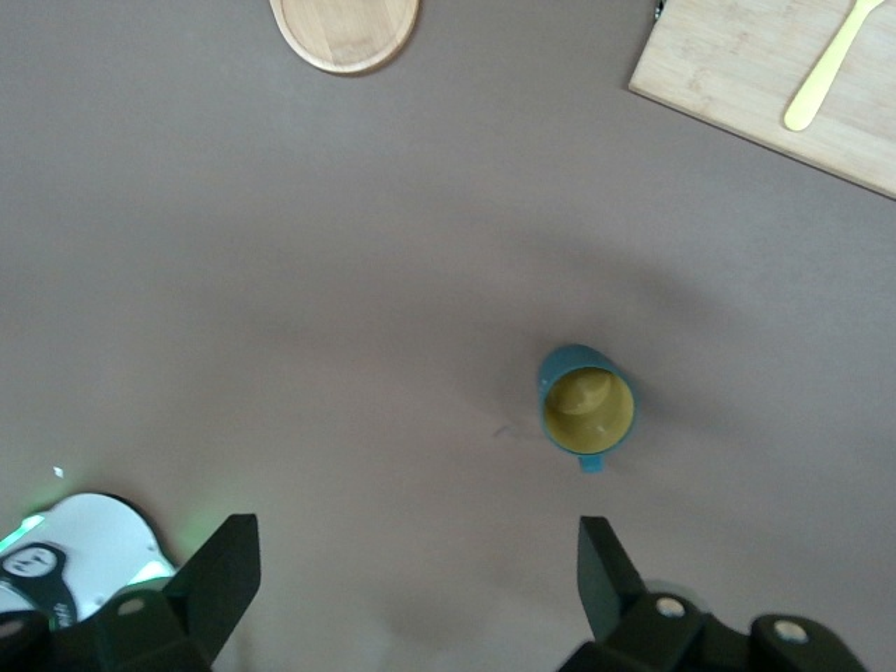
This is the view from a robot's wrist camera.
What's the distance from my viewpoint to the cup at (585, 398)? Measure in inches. 20.9 inches.
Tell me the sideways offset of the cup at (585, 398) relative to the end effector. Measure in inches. 5.5 inches to the right.
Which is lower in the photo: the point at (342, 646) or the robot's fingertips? The point at (342, 646).
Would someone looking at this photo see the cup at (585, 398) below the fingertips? No.
